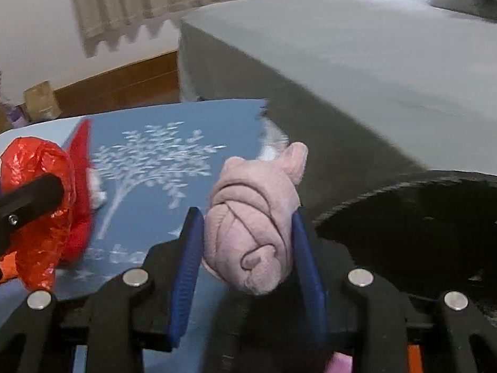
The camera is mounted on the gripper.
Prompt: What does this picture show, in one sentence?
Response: A gripper with blue fingertips holds a rolled-up pink cloth bundle near a dark round container, with a blue tree-patterned surface behind it.

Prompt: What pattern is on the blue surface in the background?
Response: A pale, leafy tree design

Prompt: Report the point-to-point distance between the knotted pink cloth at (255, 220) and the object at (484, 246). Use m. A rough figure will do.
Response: 0.26

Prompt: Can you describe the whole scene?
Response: A black gripper with blue fingertips is holding a twisted pink cloth bundle, with a dark round container on the right. Shiny red-orange packaging is on the left, near a blue surface with a pale tree pattern. A large grey surface and a pale wall fill the background.

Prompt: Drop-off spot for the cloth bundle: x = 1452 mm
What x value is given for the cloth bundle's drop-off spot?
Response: The drop-off spot's x value is 1452 mm.

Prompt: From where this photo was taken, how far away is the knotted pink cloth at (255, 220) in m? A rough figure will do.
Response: 0.11

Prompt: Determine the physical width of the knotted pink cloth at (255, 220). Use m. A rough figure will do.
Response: 0.03

